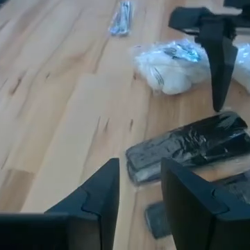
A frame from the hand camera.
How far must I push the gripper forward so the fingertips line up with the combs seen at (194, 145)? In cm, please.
10.3 cm
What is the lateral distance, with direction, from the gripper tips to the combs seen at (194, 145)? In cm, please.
Right: 5.9 cm
